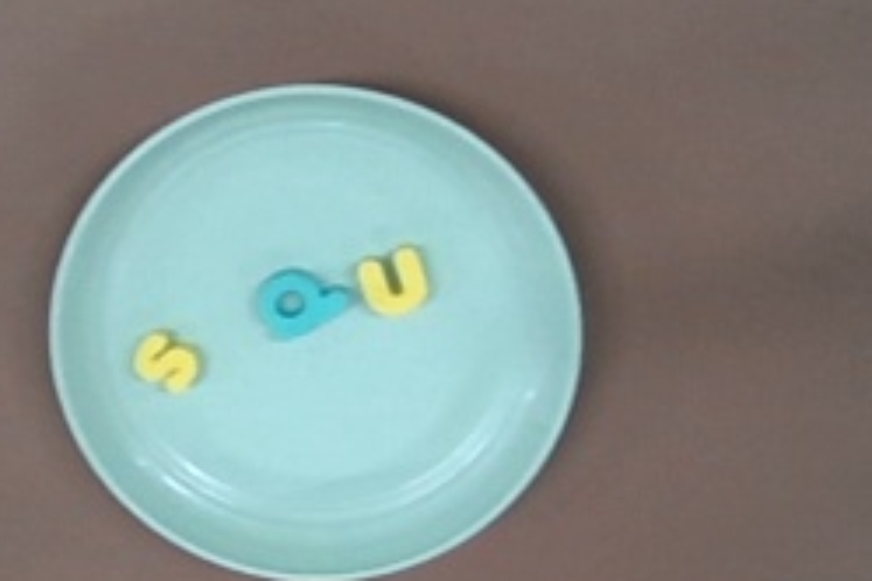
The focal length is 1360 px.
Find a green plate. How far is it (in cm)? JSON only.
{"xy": [327, 488], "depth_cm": 54.9}
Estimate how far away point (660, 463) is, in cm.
54.5
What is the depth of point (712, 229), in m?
0.510
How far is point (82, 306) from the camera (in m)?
0.515
